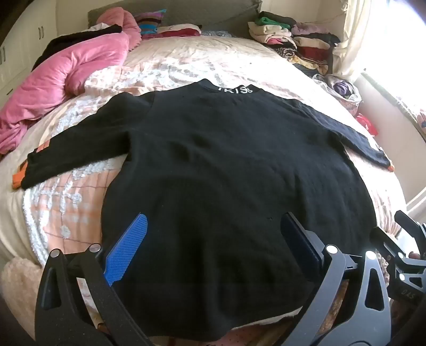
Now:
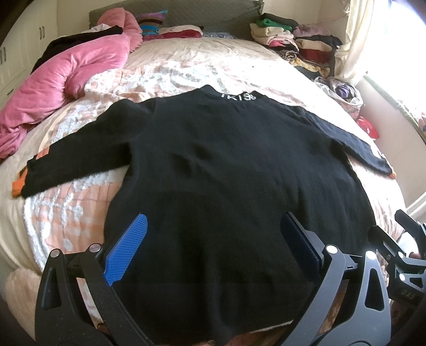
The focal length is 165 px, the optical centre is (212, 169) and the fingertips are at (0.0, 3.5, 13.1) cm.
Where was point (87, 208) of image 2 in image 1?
[85, 195]
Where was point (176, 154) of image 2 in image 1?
[174, 143]
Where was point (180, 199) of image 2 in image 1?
[177, 183]
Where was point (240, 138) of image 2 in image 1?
[237, 128]
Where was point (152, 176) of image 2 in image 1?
[150, 163]
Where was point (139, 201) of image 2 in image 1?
[137, 187]
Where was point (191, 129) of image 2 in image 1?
[189, 120]
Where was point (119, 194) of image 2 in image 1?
[118, 180]
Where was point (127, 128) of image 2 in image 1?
[126, 119]
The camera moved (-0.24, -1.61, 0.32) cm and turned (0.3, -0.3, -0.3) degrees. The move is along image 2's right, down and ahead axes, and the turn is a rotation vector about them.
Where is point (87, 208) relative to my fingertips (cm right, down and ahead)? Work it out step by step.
In image 1: (85, 195)
Lens distortion: too large to triangulate
Estimated depth ≈ 16.4 cm
Right of the camera ≈ -16.4 cm
Down from the camera ≈ 5.1 cm
Offset = (right, down, depth) − fingertips = (-16.4, 5.1, 16.4) − (0.0, 3.5, 13.1) = (-16.4, 1.6, 3.3) cm
Is that point where the fingertips would close? no
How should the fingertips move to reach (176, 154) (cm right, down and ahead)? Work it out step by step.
In image 1: (174, 143)
Lens distortion: too large to triangulate
Estimated depth ≈ 22.6 cm
Right of the camera ≈ -5.1 cm
Down from the camera ≈ -2.1 cm
Offset = (right, down, depth) − fingertips = (-5.1, -2.1, 22.6) − (0.0, 3.5, 13.1) = (-5.1, -5.6, 9.5) cm
Is that point where the fingertips would close? no
